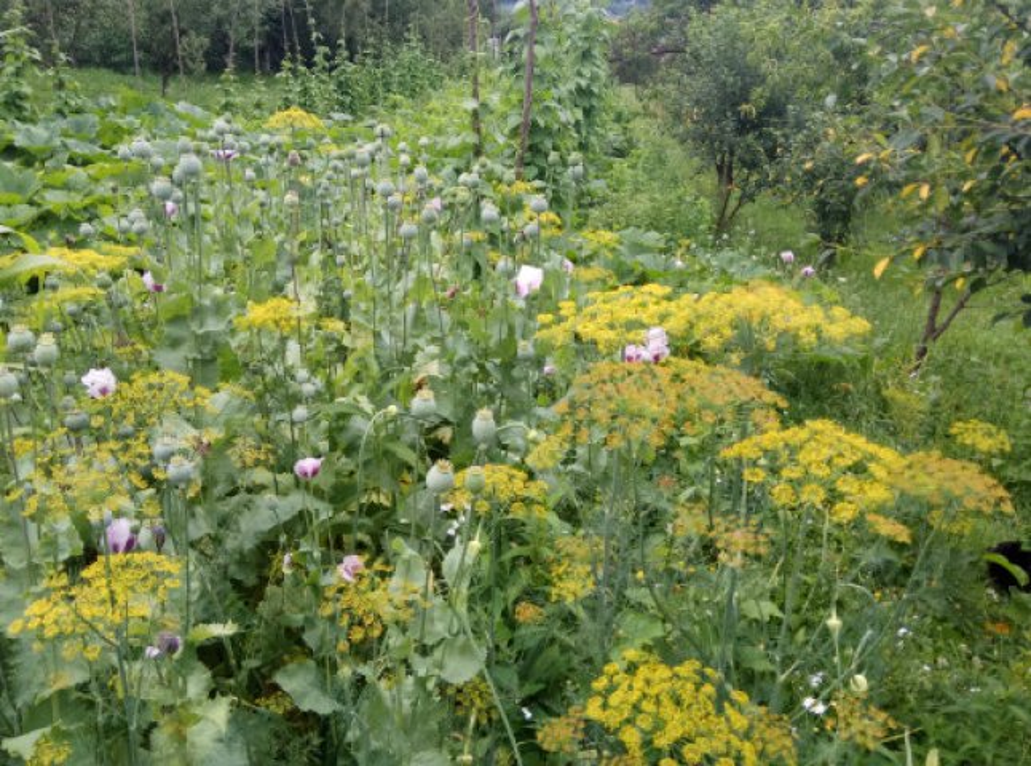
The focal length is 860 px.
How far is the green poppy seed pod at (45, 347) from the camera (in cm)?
171.3
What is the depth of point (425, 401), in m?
1.745
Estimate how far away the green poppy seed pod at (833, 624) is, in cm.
159.6
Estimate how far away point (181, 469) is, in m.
1.463
